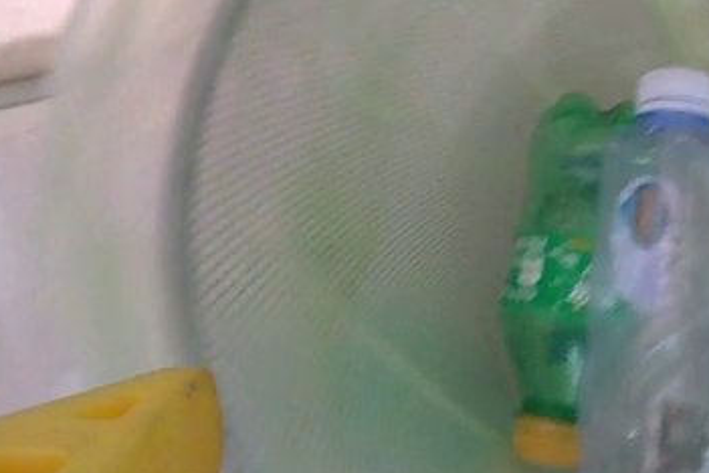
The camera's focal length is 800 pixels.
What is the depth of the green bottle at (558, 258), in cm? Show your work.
Physical size: about 15.9 cm
Edges: (526, 460), (585, 96)
Size in pixels = sqrt((585 - 526)^2 + (460 - 96)^2) = 369 px
Depth = focal length * physical size / size in pixels = 800 * 15.9 / 369 = 34.5 cm
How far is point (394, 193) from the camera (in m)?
0.301
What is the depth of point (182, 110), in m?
0.211
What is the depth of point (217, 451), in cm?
9.5
